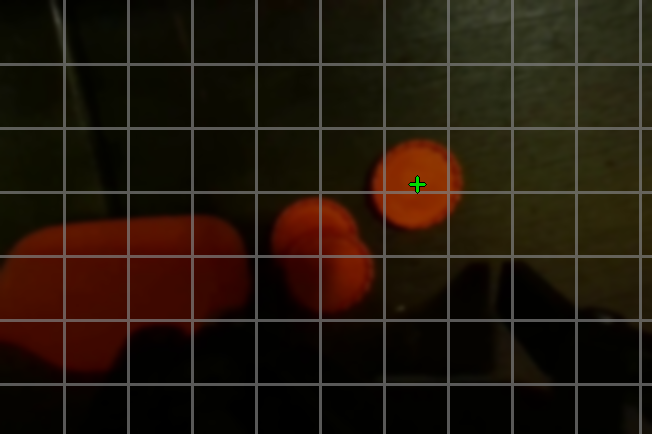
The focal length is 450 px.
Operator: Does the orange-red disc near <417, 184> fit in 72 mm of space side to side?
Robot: yep
